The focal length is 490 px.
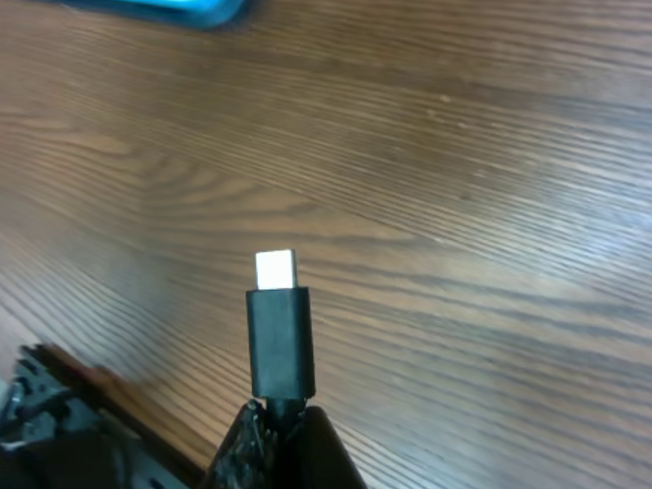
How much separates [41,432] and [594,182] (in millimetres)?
436

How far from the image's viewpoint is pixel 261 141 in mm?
334

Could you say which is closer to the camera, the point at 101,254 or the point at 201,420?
the point at 201,420

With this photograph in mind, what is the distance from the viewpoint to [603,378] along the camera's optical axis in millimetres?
233

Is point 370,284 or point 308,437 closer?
point 308,437

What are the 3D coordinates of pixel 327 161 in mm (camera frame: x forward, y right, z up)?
(309, 0, 52)

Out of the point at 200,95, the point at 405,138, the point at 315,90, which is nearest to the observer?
the point at 405,138

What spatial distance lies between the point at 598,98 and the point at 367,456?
0.23 metres

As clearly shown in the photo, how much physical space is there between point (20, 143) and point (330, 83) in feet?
1.18

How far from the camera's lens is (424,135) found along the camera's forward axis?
281mm

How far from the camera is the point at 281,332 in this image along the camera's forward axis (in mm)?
90

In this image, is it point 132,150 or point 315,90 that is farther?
point 132,150

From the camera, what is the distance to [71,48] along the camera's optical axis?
0.45 metres

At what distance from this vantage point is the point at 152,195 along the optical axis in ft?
1.25

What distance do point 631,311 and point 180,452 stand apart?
0.30 metres

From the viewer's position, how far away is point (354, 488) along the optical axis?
6.2 cm

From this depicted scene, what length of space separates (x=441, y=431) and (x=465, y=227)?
4.35 inches

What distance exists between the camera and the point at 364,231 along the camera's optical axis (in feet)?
0.96

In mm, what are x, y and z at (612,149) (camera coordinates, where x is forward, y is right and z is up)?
(239, 136, 45)

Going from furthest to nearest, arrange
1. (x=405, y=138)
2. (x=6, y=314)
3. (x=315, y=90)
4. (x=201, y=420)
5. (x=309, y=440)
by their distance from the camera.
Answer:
(x=6, y=314) → (x=201, y=420) → (x=315, y=90) → (x=405, y=138) → (x=309, y=440)

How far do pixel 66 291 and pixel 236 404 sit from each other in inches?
8.27

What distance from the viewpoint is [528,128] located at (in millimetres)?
257

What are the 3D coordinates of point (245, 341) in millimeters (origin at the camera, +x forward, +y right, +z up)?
(327, -55, -66)
